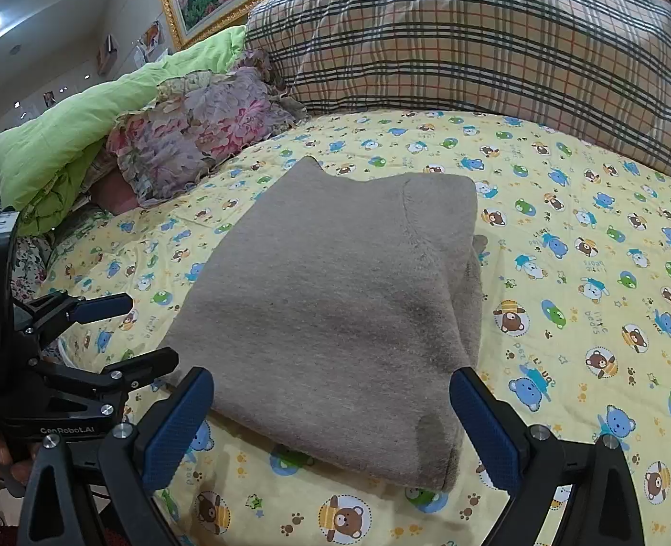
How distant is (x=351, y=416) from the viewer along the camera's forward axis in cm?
14.1

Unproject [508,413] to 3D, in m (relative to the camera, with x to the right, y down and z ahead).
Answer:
(0.056, 0.045, 0.075)

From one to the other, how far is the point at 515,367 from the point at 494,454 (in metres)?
0.136

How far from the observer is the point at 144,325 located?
0.272 m

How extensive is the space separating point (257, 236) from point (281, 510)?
8.06 inches

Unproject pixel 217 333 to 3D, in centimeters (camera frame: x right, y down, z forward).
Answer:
(-8.4, 4.3, 19.3)

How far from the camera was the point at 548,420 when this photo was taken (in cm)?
13.8

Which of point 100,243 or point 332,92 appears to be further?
point 332,92

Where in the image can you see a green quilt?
[94, 118]

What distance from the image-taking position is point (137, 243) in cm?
42.5

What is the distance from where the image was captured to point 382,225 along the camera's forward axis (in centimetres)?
21.6

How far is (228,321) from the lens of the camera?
0.638ft

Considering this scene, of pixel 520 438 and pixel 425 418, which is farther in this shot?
pixel 425 418

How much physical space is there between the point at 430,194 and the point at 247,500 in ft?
0.916

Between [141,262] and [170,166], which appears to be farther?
[170,166]

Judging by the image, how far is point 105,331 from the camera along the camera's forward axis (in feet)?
0.903

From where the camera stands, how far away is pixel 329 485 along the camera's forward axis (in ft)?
0.459

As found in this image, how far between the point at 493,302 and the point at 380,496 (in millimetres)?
170
